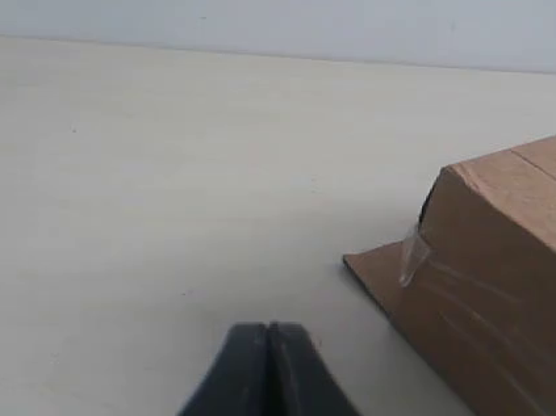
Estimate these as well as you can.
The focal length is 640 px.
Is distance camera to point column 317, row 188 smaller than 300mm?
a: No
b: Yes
a
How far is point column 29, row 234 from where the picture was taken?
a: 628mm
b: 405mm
b
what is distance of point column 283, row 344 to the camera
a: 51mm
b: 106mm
b
